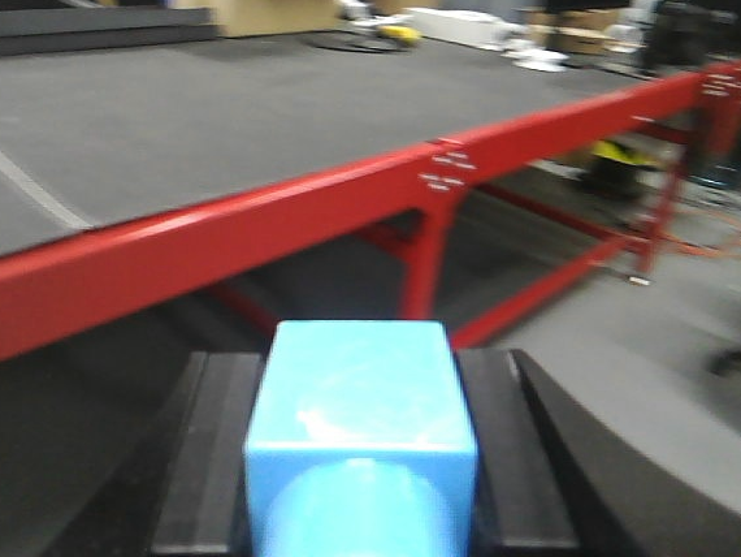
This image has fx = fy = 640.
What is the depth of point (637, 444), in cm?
157.9
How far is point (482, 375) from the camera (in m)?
0.11
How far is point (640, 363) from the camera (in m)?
1.90
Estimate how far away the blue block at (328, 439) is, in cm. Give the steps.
Actual span ≈ 3.2 cm
Edge pixels: (247, 439), (475, 439)
Span in pixels = 475 − 247 = 228 px
Distance = focal length × actual span / span in pixels = 640 × 3.2 / 228 = 9.0 cm
